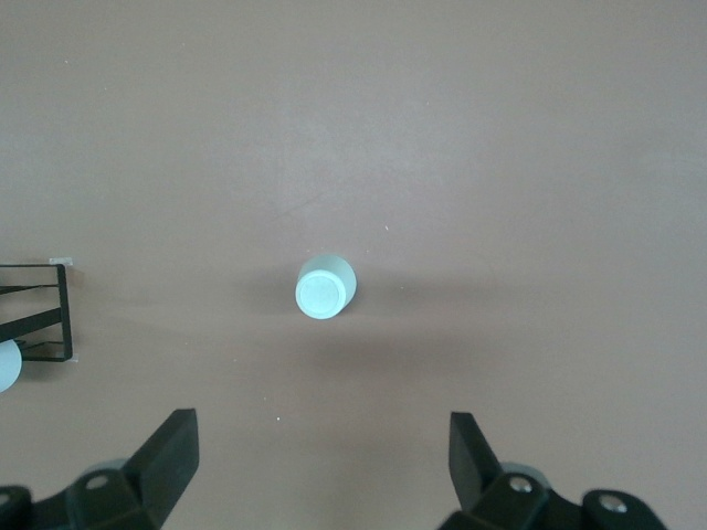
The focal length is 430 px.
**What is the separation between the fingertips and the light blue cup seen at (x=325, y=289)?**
31.2 cm

